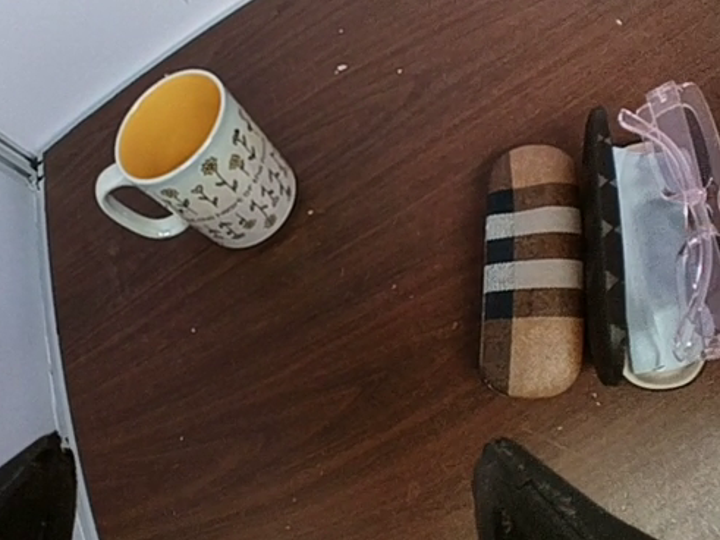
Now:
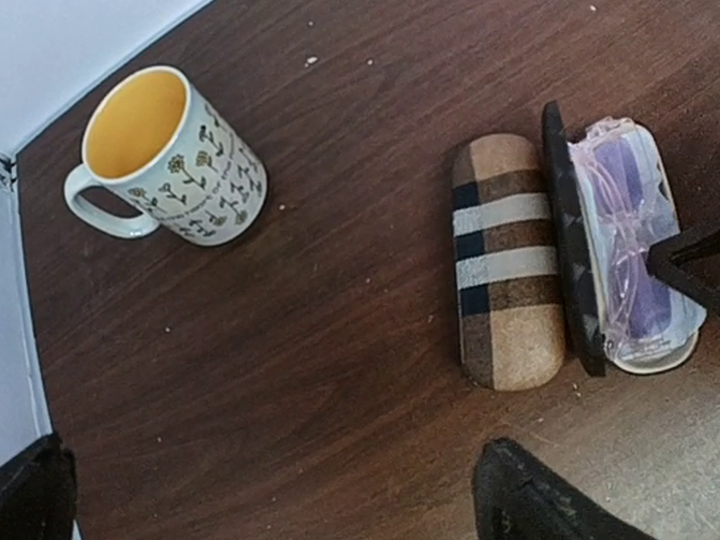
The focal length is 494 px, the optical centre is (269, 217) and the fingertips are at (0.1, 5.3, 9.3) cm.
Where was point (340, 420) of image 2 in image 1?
[363, 423]
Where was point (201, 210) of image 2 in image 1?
[232, 213]
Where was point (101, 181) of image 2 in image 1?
[134, 181]
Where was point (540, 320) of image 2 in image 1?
[560, 332]
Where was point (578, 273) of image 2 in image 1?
[610, 283]
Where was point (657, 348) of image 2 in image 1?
[675, 361]
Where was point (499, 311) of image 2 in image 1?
[521, 318]
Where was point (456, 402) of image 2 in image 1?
[478, 409]
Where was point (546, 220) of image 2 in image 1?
[576, 235]
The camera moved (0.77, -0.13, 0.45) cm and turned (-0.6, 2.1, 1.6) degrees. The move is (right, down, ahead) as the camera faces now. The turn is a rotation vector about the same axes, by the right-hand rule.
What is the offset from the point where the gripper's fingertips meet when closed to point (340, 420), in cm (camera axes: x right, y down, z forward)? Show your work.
Match in image 1: (363, 423)
Lens distortion: too large to triangulate
Depth by eye: about 29.4 cm
Right of the camera: about 4.5 cm
Down from the camera: about 12.9 cm
Offset = (right, down, depth) - fingertips = (4.5, 12.9, 29.4) - (0.1, 5.3, 9.3) = (4.4, 7.6, 20.1) cm
Would closing now pinch that exact spot? no
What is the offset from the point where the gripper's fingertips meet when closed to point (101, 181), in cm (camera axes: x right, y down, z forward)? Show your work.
Match in image 1: (134, 181)
Lens distortion: too large to triangulate
Depth by eye: about 29.5 cm
Right of the camera: about -10.5 cm
Down from the camera: about -2.2 cm
Offset = (right, down, depth) - fingertips = (-10.5, -2.2, 29.5) - (0.1, 5.3, 9.3) = (-10.6, -7.5, 20.2) cm
Would closing now pinch that exact spot? no
